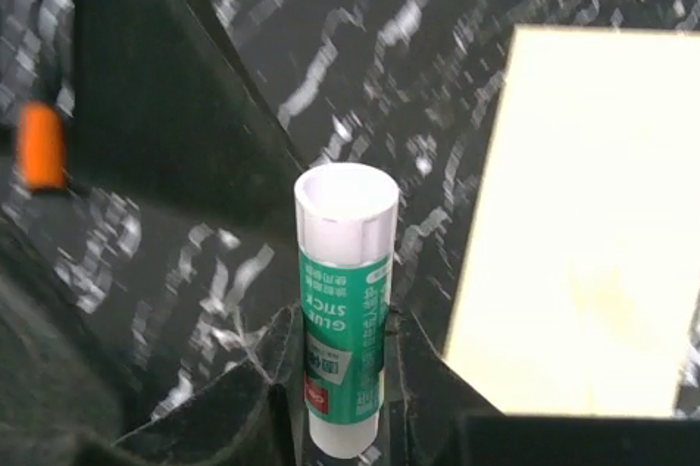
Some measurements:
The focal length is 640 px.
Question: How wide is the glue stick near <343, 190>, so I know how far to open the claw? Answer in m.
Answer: Approximately 0.017m.

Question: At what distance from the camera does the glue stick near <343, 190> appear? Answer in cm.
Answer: The depth is 12.1cm.

